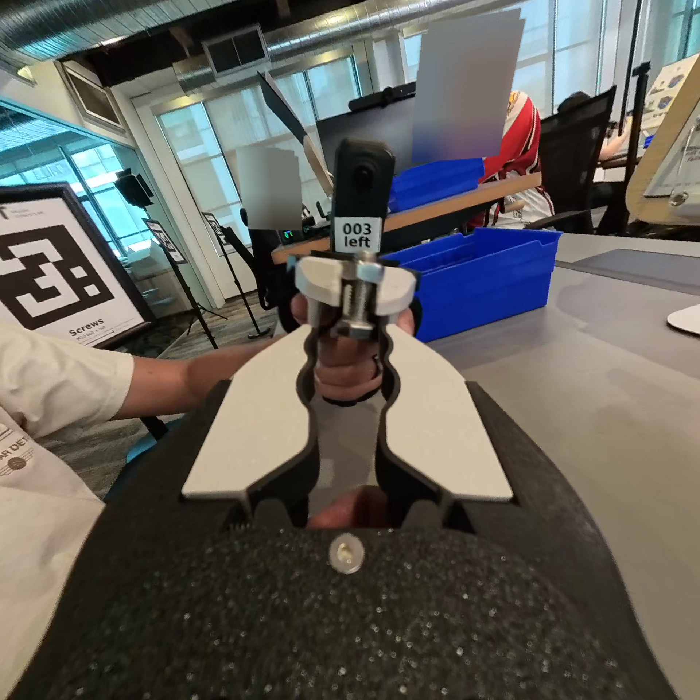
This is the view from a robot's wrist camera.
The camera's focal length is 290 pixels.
Who's farther from the camera here, point <51, 399> or point <578, 147>?
point <578, 147>

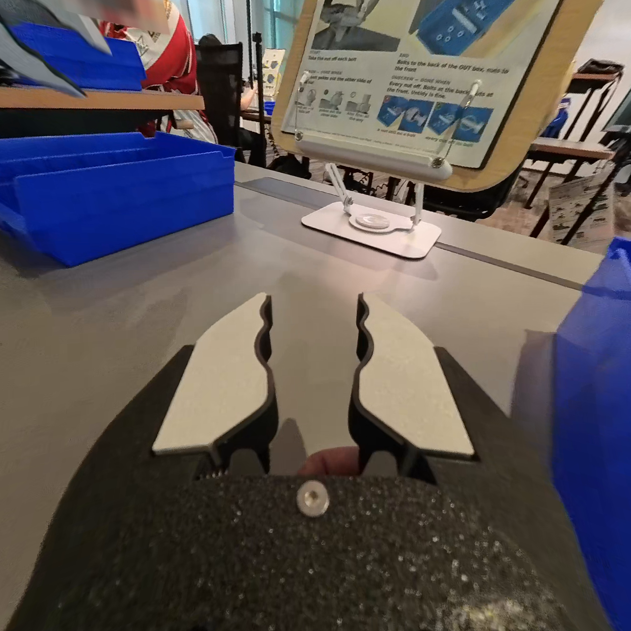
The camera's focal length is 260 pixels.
Who's farther from the camera here, point <69, 256> or point <617, 370>?
point <69, 256>

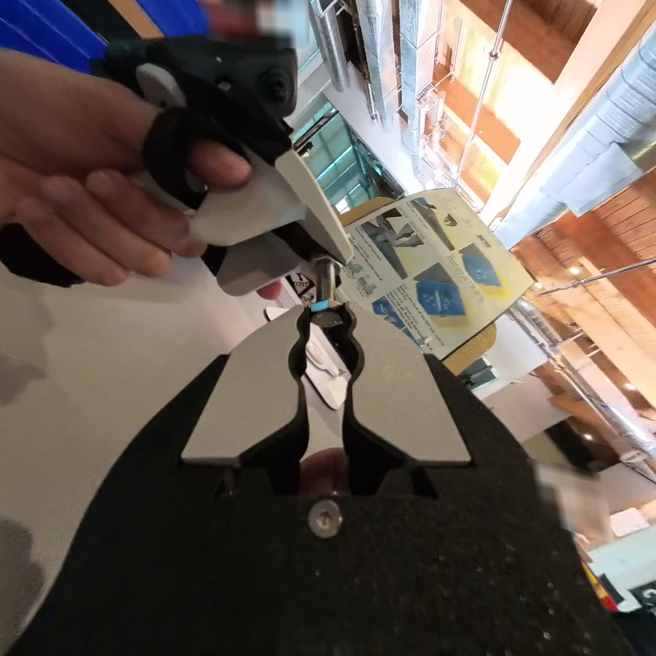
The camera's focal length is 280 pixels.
Who's farther from the camera here, point <634, 50> or point <570, 195>?
point <570, 195>

